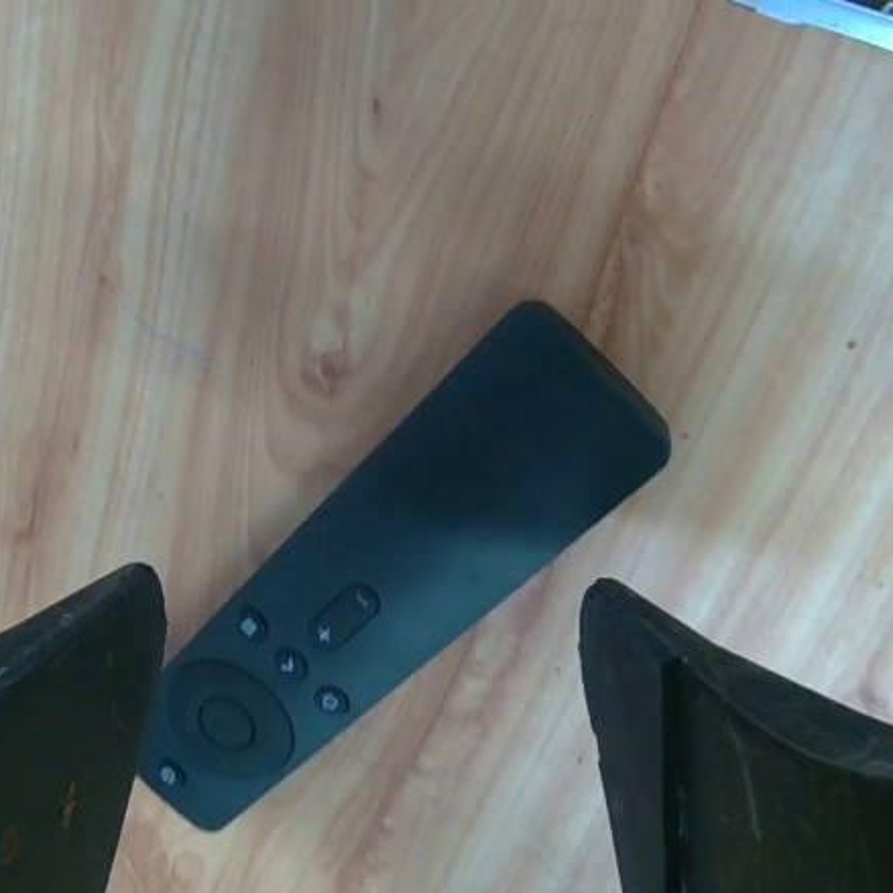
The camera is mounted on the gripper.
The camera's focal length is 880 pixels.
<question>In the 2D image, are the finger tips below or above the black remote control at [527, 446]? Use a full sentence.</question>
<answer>The finger tips appear below the black remote control at [527, 446] in the 2D image.</answer>
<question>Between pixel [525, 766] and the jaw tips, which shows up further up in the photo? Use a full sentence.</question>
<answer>In the photo, the jaw tips appear further up.</answer>
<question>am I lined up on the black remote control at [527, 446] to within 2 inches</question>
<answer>Yes</answer>
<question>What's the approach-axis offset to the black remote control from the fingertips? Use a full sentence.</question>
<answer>Moving straight along its axis, the tool tip reaches the level of the black remote control after 1.0 inches.</answer>
